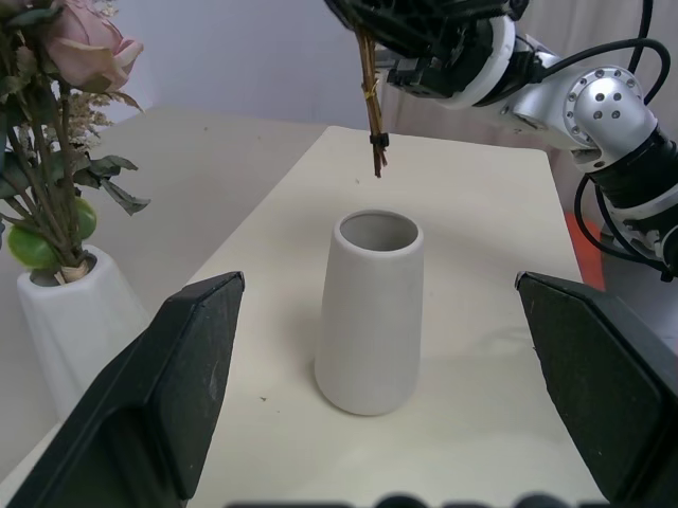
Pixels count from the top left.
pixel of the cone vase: <371, 311>
